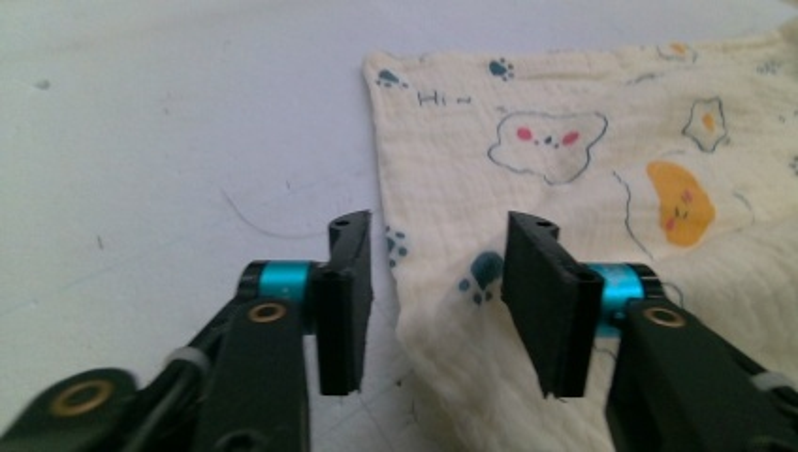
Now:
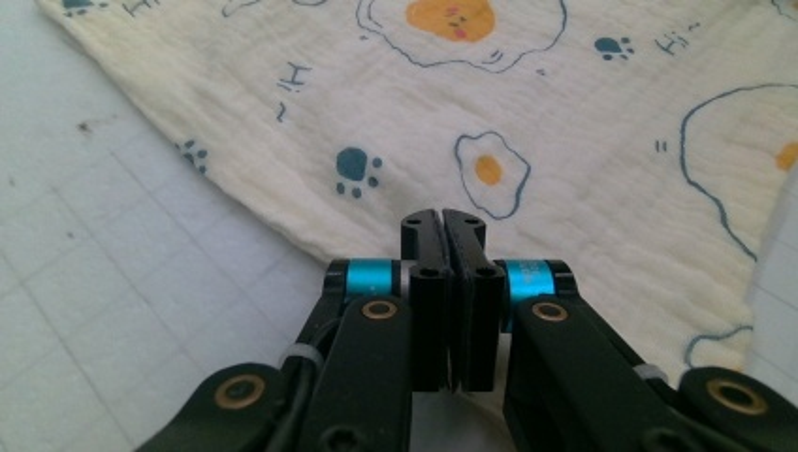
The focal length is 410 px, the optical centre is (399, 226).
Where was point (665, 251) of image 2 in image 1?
out of view
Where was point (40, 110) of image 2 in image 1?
[188, 283]
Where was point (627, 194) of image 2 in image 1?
out of view
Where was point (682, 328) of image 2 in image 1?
out of view
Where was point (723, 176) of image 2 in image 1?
out of view
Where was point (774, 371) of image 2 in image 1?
out of view
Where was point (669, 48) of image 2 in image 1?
out of view
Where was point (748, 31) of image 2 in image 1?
out of view
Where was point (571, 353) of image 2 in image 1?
on the gripper
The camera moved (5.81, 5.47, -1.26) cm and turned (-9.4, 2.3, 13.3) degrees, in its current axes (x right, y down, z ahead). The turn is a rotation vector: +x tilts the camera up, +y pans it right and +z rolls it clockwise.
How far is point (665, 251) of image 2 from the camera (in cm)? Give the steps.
Same point in image 1: out of view, so can't triangulate
Estimated depth ≈ 12.2 cm
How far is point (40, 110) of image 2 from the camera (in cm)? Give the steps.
Same point in image 1: (188, 283)
Lens distortion: small
Corrected for the turn = (188, 283) rotated by (9.4, -2.3, -13.3) degrees = (182, 265)
Disparity in y = 265 − 110 = 155 px
Pixels from centre = 265 − 226 = 39 px
Depth = (focal length × move down − pixels from centre × move ahead) / disparity = (410 × 5.47 − 39 × (-1.26)) / 155 = (2242.7 − (-49.14)) / 155 = 2291.84 / 155 = 14.8 cm
